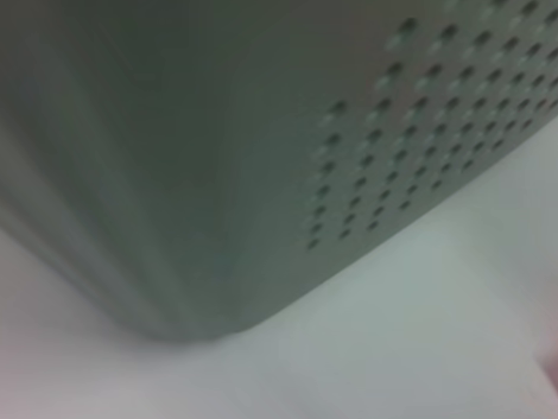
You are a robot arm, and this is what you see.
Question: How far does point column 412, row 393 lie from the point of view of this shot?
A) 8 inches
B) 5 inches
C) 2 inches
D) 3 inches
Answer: A)

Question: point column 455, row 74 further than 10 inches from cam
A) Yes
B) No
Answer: B)

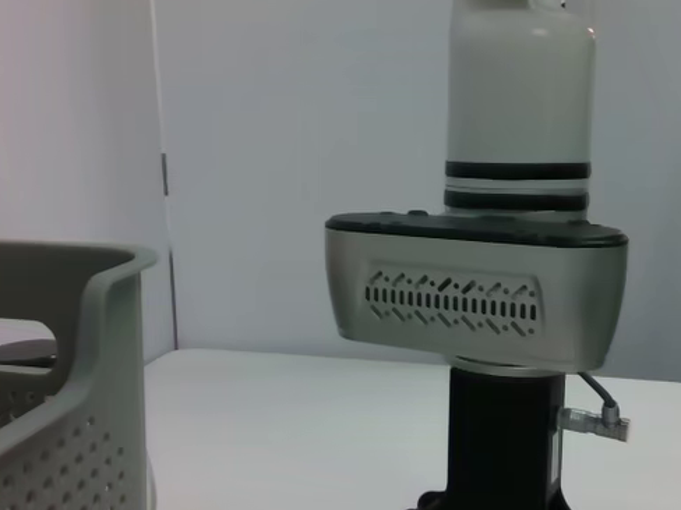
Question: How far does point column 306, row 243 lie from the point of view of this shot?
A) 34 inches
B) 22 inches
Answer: A)

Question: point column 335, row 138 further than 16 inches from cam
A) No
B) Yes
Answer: B)

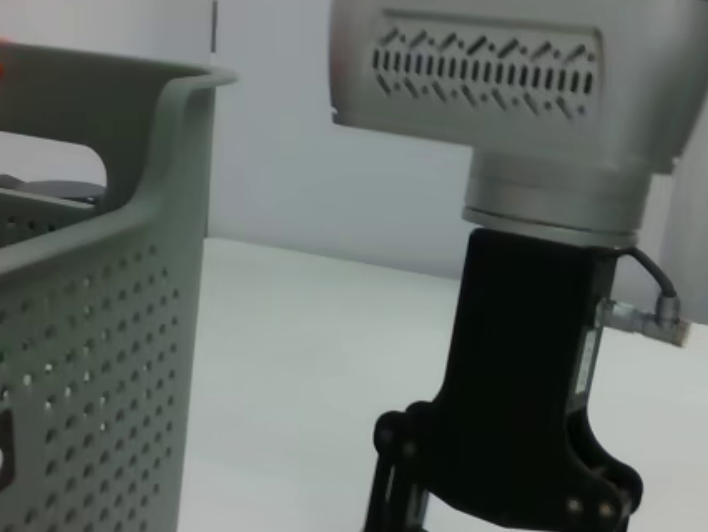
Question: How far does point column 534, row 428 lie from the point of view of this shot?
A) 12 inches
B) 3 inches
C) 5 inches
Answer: A)

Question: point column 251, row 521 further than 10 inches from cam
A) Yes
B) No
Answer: A)

